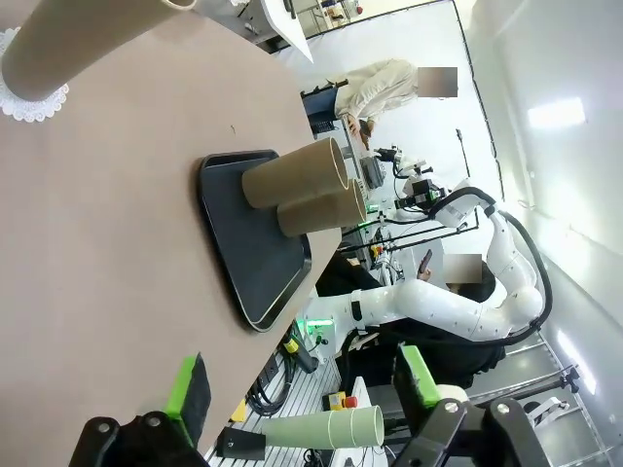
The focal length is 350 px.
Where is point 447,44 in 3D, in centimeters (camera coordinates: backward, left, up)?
(-290.1, -135.0, 188.3)

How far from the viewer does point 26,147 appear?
0.21 meters

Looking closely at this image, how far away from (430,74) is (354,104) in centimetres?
63.0

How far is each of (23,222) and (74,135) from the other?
10.0 cm

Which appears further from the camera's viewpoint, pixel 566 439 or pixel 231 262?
pixel 566 439

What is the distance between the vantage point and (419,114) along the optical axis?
3.16m

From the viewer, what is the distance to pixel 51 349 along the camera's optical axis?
0.651 ft

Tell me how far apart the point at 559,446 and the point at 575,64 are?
3116 mm

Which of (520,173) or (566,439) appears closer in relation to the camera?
(566,439)

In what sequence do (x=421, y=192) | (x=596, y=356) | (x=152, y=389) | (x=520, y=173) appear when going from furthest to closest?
(x=520, y=173) > (x=596, y=356) > (x=421, y=192) > (x=152, y=389)

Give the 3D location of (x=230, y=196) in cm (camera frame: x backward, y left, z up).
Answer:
(-51.3, 11.7, 6.1)

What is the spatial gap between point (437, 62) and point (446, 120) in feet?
1.90

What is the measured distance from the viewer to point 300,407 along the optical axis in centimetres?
88.4

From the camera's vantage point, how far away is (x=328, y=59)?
3.11 meters

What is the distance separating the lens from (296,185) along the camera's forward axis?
526mm

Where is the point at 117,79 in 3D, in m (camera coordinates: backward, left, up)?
(-0.320, 0.211, 0.174)

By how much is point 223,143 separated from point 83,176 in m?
0.29

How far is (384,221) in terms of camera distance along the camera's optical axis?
2490 mm

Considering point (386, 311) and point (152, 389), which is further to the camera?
point (386, 311)

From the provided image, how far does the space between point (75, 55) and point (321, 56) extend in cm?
335.9

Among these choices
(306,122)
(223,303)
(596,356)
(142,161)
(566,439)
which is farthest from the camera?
(596,356)

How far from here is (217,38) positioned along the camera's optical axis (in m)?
0.58

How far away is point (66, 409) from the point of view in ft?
0.63
